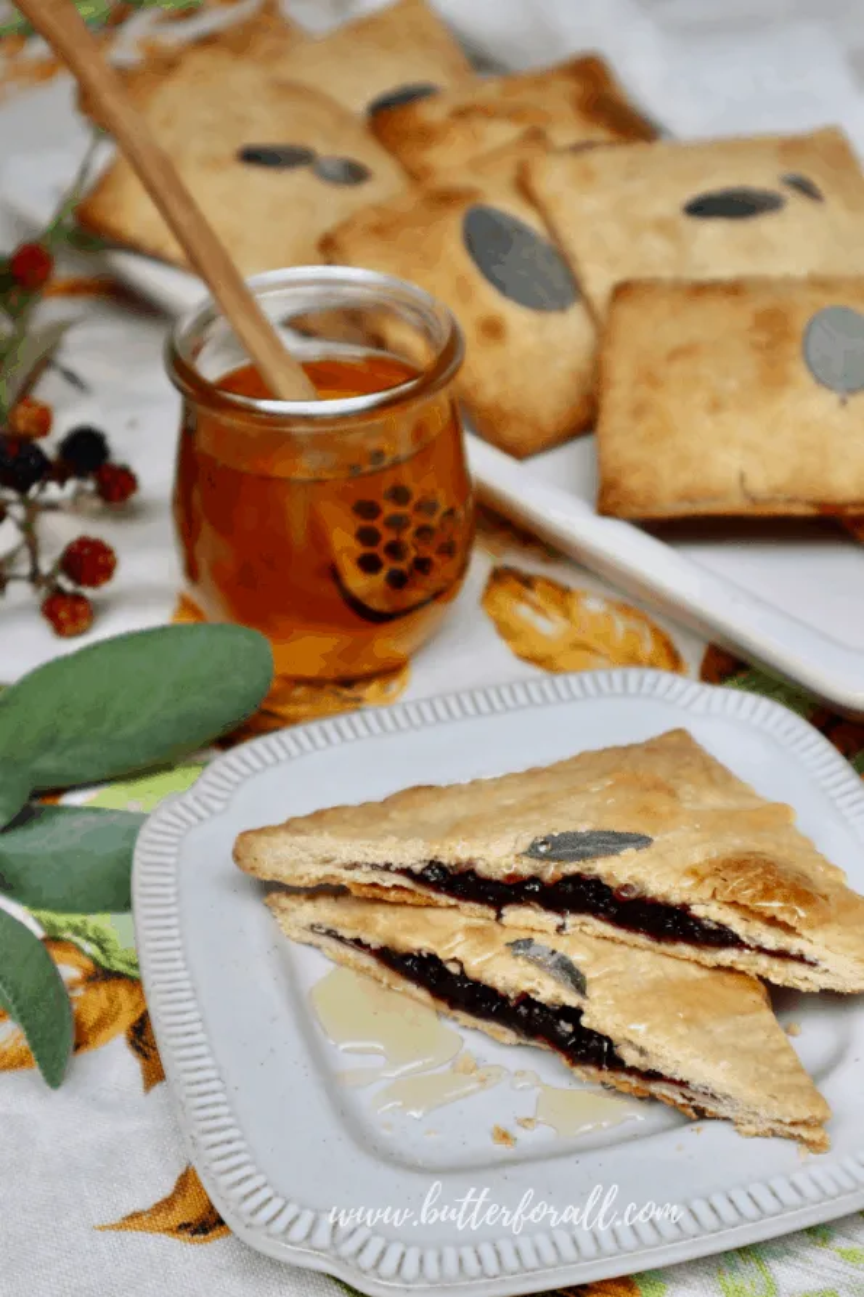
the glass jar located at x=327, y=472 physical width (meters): 0.066
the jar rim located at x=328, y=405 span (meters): 0.067
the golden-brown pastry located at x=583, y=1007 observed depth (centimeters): 39.5
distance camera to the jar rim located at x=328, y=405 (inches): 17.4
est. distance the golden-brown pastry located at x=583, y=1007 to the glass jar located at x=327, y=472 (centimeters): 13.4
